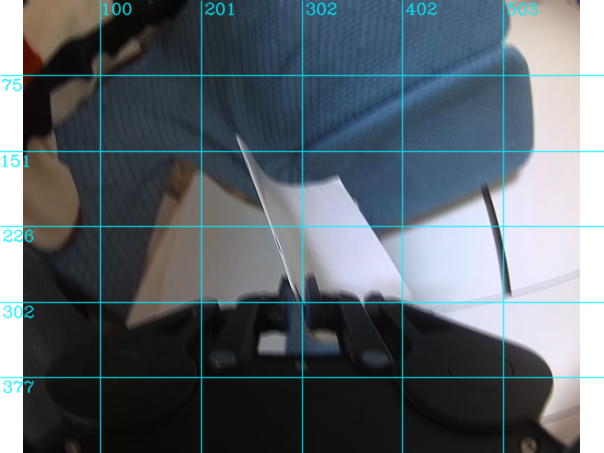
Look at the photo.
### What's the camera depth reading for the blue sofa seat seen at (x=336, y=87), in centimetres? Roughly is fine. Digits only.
41

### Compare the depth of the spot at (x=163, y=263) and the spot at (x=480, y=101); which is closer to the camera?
spot at (x=163, y=263)

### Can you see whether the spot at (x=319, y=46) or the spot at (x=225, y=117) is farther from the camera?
spot at (x=225, y=117)

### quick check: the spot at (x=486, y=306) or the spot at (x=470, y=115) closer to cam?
spot at (x=470, y=115)

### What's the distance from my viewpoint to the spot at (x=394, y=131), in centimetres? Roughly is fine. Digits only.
45

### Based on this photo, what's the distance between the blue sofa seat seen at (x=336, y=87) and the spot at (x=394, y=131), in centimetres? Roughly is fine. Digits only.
14

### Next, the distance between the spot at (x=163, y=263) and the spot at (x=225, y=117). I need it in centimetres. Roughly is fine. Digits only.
27

